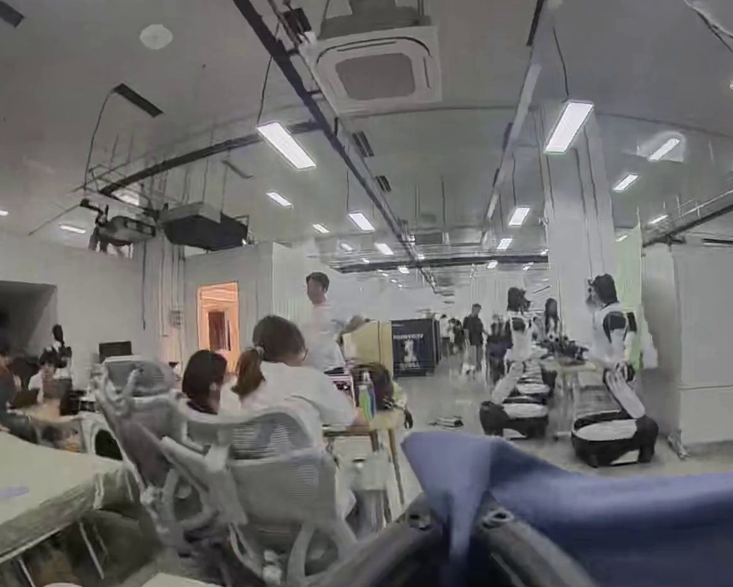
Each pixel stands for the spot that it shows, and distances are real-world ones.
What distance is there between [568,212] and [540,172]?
3.969ft

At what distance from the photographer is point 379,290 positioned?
25.987 ft

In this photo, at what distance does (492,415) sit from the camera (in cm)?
322.2

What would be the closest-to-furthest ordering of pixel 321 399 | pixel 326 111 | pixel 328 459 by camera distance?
pixel 328 459
pixel 321 399
pixel 326 111

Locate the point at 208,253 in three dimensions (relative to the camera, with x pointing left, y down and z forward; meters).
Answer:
(3.377, -0.903, 7.376)

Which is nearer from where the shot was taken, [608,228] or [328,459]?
[328,459]

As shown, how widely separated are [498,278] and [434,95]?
481.4 cm

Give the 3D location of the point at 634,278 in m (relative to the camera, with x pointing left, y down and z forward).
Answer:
(-2.544, -0.219, 2.830)

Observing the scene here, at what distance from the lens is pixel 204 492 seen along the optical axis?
2.987 feet

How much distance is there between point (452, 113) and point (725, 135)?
218.93 inches

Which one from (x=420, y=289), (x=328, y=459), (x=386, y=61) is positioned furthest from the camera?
(x=420, y=289)

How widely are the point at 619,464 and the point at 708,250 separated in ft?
6.344

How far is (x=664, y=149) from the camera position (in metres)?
5.086

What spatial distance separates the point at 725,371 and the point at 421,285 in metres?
6.120

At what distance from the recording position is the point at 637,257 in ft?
9.016

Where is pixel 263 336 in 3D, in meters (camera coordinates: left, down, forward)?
(0.388, 0.151, 1.325)

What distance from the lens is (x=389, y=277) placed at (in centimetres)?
791.5

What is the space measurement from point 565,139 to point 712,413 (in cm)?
341.0

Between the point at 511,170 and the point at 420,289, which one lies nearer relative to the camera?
the point at 511,170

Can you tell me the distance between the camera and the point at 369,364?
2052mm

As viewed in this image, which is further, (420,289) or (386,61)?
(420,289)

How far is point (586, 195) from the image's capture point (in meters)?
5.029

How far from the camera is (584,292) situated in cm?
488.5
